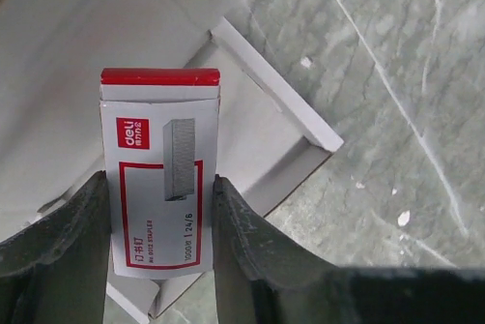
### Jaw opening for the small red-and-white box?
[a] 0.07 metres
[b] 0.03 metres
b

